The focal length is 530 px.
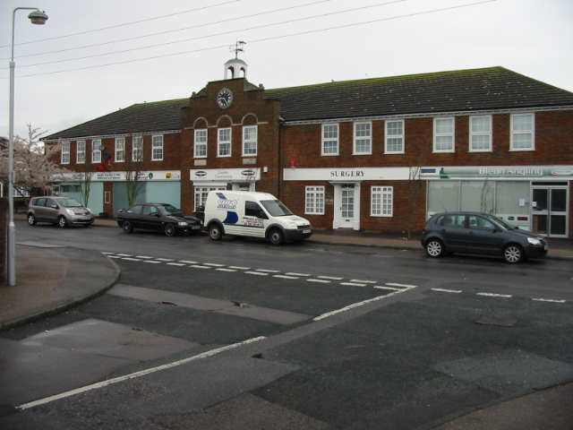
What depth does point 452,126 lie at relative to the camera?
85.5 feet

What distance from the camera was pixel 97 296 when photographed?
10.7 m

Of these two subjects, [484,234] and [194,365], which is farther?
[484,234]

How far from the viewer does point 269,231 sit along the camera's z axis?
22.0m

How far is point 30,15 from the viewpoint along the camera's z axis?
11.5m

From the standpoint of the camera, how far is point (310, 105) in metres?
30.4

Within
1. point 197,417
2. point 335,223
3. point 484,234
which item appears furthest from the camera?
point 335,223

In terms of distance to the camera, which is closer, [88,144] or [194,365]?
[194,365]

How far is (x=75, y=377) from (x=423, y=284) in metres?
8.56

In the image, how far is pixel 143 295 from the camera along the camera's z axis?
1098 cm

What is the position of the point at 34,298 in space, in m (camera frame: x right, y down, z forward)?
(-4.60, 1.53, 9.72)

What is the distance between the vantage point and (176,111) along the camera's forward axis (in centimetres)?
3716

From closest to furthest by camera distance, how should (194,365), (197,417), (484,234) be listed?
(197,417), (194,365), (484,234)

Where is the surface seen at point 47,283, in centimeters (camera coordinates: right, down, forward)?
(-503, 144, 1124)

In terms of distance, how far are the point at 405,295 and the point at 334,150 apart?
60.7 ft

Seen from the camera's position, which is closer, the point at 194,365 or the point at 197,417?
the point at 197,417

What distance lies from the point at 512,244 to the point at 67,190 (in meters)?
34.1

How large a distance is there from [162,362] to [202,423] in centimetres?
200

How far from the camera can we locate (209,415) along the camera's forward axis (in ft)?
16.1

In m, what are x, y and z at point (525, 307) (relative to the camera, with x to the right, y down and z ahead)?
(4.44, 1.72, 9.91)

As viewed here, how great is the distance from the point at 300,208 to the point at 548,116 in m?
13.0

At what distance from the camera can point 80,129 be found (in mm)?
41000

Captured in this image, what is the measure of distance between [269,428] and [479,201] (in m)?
22.8
